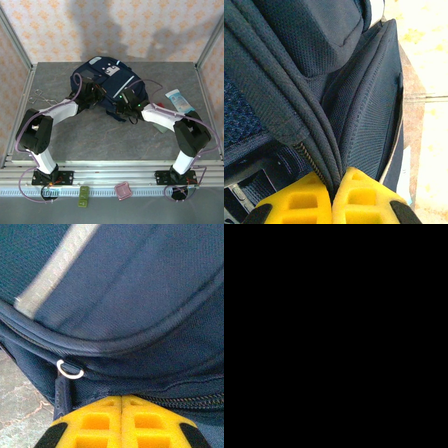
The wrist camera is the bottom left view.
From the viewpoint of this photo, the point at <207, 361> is 0.091 m away.
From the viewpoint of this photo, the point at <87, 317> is 0.083 m away.
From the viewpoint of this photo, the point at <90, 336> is 0.085 m away.
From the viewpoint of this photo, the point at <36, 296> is 0.082 m away.
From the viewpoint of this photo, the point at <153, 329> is 0.084 m away.
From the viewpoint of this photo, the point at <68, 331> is 0.085 m away.
